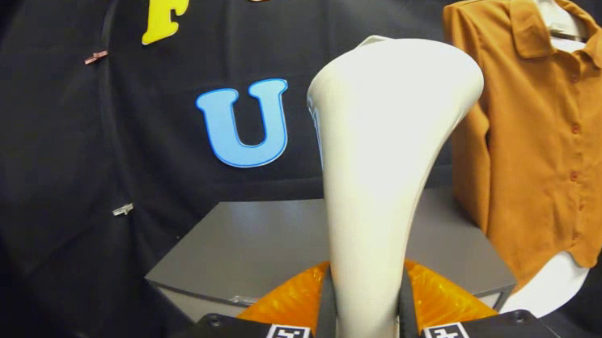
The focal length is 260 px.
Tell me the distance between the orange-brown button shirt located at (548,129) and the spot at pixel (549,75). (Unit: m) 0.11
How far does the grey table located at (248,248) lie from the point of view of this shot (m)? 0.46
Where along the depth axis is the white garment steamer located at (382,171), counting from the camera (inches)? 4
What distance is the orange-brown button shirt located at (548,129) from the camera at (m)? 0.29
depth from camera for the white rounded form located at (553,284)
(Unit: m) 0.29
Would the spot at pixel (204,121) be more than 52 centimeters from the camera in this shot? Yes.
